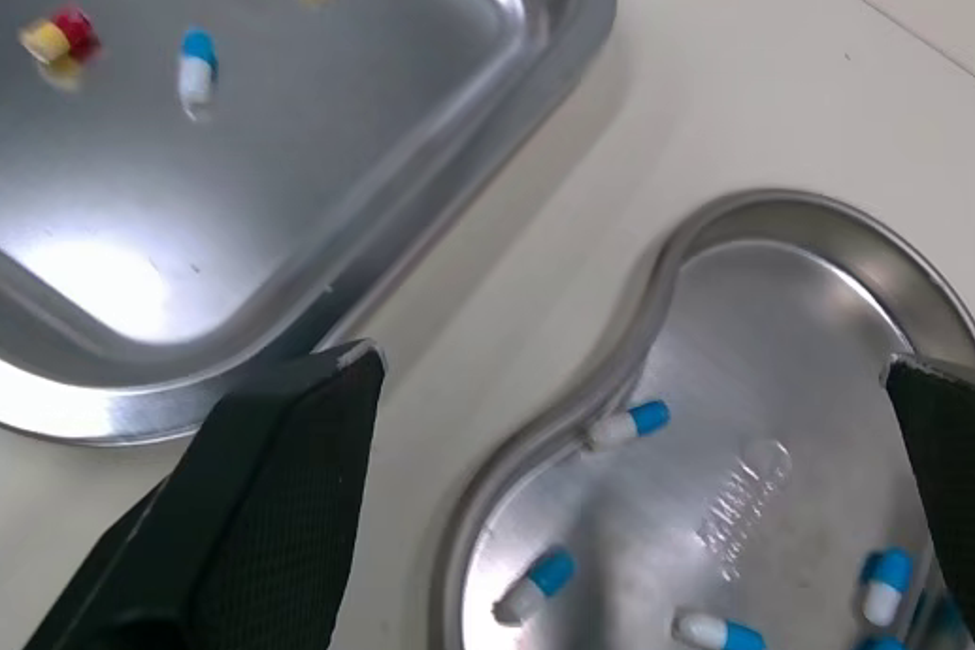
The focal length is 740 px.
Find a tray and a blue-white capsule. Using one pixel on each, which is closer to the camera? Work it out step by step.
Tray: at (779, 302), depth ≈ 21.1 cm
Blue-white capsule: at (553, 569), depth ≈ 16.2 cm
Compare the depths: 16.2 < 21.1
Answer: blue-white capsule
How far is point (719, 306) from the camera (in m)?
0.20
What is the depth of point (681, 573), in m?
0.17
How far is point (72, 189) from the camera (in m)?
0.18
